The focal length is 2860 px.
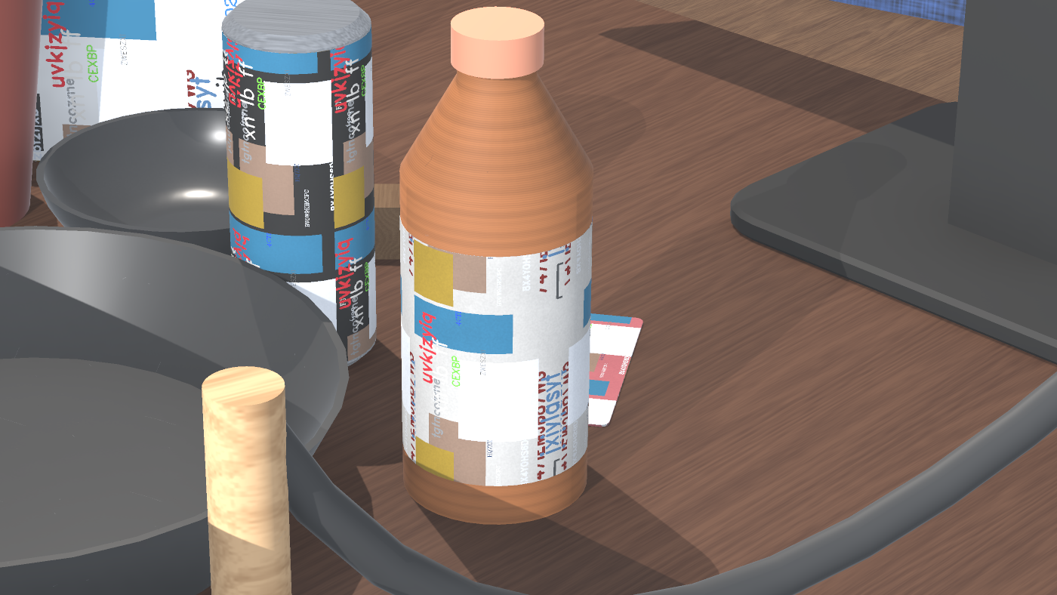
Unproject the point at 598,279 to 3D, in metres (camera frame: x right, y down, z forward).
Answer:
(0.028, -0.007, 1.130)

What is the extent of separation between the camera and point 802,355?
1074 millimetres

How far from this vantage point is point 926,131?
4.066ft

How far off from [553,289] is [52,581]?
18.7 centimetres

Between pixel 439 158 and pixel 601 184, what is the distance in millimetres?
299

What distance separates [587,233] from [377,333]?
0.564ft

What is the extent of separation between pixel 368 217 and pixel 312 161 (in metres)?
0.038

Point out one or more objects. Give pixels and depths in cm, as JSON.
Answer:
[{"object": "can", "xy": [304, 153], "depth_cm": 101.2}]

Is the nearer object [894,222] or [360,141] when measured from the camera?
[360,141]

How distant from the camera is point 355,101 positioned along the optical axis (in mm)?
1014

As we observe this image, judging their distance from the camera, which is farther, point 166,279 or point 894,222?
point 894,222

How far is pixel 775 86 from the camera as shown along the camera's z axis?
4.297ft

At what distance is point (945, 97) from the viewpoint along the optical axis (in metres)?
3.236

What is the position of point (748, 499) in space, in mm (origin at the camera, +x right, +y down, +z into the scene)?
(75, 69, 979)

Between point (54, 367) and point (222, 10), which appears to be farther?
point (222, 10)

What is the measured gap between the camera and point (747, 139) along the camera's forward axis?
49.42 inches

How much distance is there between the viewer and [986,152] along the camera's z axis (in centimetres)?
113.0

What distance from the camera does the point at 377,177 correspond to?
1216 mm
